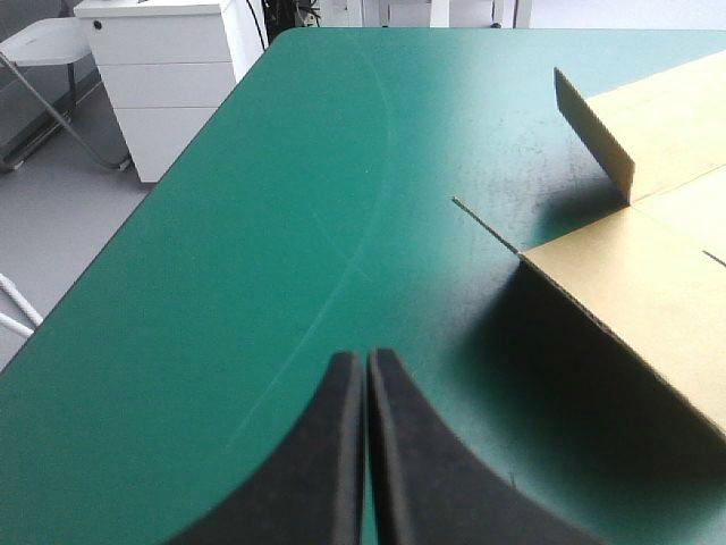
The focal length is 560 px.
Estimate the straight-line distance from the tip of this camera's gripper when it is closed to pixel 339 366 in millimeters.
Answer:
15

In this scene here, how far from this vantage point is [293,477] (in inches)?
2.87

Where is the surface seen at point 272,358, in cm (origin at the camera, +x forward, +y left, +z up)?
(33.9, 5.2, -6.9)

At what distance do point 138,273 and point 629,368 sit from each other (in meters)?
0.324

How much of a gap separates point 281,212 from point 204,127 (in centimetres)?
17.1

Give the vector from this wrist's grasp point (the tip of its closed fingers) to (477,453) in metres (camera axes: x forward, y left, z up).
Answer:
(0.165, -0.058, -0.074)

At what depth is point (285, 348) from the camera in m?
0.343

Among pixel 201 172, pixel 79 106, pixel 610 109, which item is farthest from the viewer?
pixel 79 106

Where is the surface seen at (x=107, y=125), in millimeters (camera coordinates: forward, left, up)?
(2358, 1048, 496)

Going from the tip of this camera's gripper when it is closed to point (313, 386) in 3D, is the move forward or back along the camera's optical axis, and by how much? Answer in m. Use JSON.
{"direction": "forward", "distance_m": 0.201}

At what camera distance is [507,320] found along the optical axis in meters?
0.348

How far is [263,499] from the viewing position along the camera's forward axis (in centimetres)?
6.8

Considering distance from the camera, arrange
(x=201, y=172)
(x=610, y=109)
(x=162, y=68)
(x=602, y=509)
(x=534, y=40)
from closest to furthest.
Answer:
(x=602, y=509), (x=610, y=109), (x=201, y=172), (x=534, y=40), (x=162, y=68)

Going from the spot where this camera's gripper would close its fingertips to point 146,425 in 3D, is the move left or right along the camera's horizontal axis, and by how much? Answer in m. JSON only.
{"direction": "left", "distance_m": 0.118}

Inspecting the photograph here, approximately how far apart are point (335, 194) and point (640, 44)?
1.381 feet

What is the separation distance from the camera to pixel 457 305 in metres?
0.360

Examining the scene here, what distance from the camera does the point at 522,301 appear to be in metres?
0.360

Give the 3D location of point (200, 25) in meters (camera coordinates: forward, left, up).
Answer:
(1.504, 0.422, 0.583)

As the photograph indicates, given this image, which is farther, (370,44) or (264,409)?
(370,44)

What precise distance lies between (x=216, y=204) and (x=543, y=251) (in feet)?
0.849

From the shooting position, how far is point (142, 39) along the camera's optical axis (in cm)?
154.7

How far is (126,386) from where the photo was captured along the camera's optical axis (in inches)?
13.03

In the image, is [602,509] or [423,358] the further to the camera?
[423,358]

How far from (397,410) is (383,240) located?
0.325 meters

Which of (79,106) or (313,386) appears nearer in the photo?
(313,386)

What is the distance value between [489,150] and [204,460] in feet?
1.123

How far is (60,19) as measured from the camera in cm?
201.7
